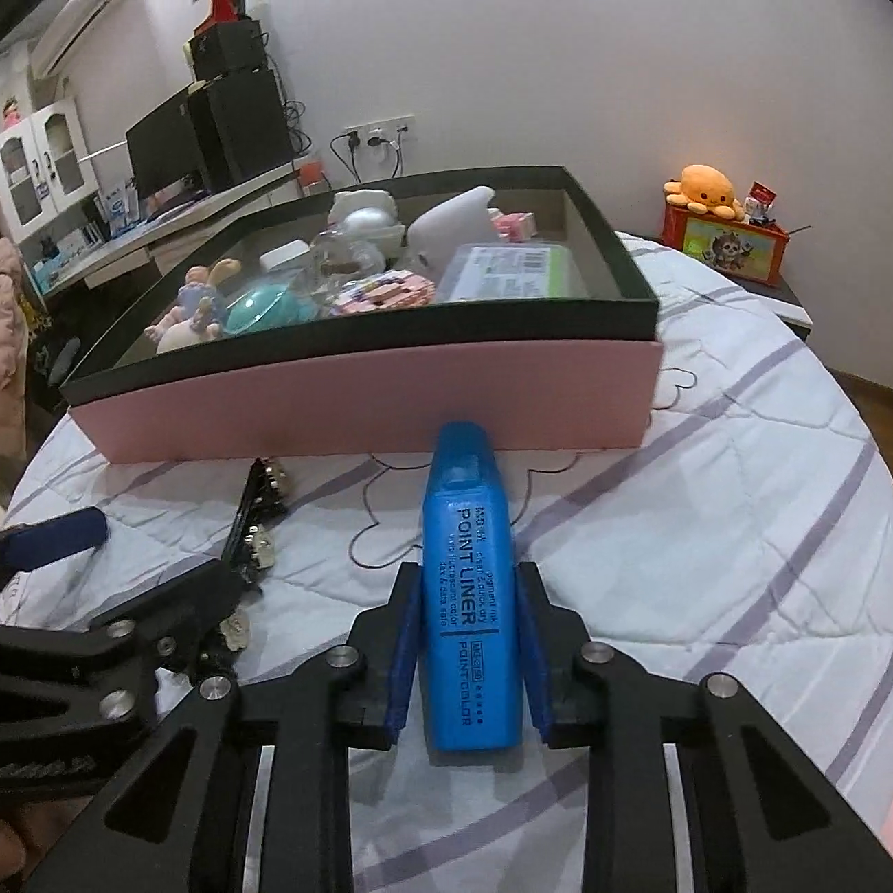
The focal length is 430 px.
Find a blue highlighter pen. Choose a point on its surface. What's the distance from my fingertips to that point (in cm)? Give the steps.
Where the fingertips would meet: at (468, 588), depth ≈ 12.9 cm
Blue highlighter pen: at (475, 702), depth ≈ 9.0 cm
Forward = object depth - fingertip depth = 9.0 - 12.9 = -3.9 cm
Right of the fingertips ≈ 0.1 cm
Down from the fingertips ≈ 1.9 cm
Straight-line distance = √(forward² + right² + down²) = √((-3.9)² + 0.1² + 1.9²) = 4.3 cm
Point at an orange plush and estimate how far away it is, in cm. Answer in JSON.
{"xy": [704, 190], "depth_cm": 72.1}
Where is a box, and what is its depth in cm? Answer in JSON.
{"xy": [742, 249], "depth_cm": 78.4}
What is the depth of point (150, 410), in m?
0.148
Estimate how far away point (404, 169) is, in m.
1.063
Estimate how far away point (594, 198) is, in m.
0.998
